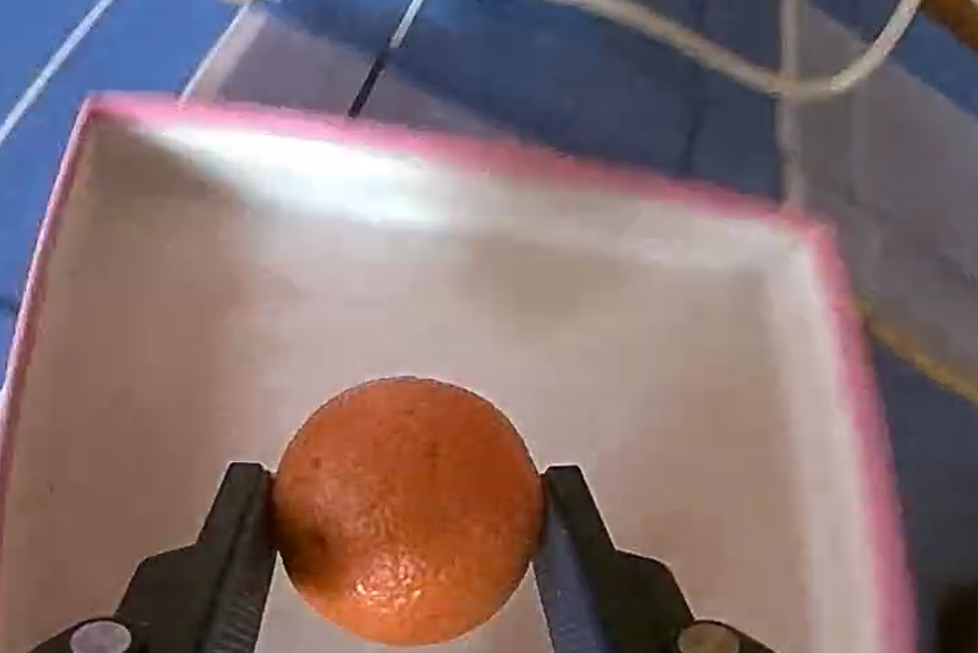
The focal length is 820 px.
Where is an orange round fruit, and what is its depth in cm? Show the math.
Location: (404, 486)
Edge pixels: (273, 511), (540, 511)
Size in pixels = 540 - 273 = 267 px
Actual size: about 3.5 cm
Distance = focal length * actual size / size in pixels = 820 * 3.5 / 267 = 10.7 cm
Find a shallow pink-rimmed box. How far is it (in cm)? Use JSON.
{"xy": [226, 265], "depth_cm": 17.4}
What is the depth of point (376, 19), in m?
0.223
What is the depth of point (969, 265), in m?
0.262
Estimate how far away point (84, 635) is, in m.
0.074
